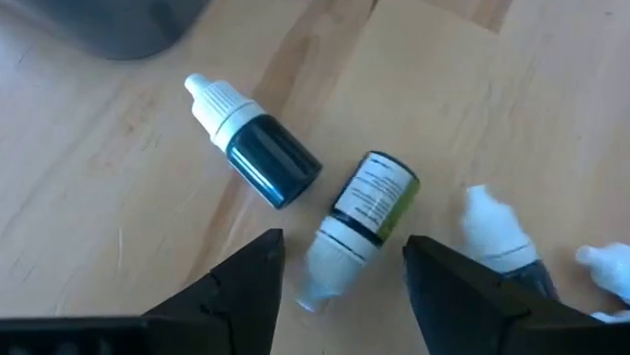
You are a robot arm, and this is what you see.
Operator: I want to know how far the white cap at x=225, y=111 is from the camera. Report lengths in cm. Round it.
Robot: 11
Operator: Which is nearest the camera out of the spot at pixel x=127, y=283 and the spot at pixel x=388, y=125?
Robot: spot at pixel x=127, y=283
Operator: i need the depth for the spot at pixel x=236, y=114
Report lengths in cm. Round it.
Robot: 11
Operator: farther from camera: the spot at pixel x=446, y=16 than the spot at pixel x=143, y=118? Write 1 for yes and 0 for no.
Robot: 1
Operator: Please determine how far apart the spot at pixel x=388, y=125 and the white cap at x=225, y=111 are. Report lengths in cm. Round it.
Robot: 6
Operator: does the spot at pixel x=536, y=76 sit further than 9 centimetres away from the lens
Write 1 for yes and 0 for no.
Robot: 1
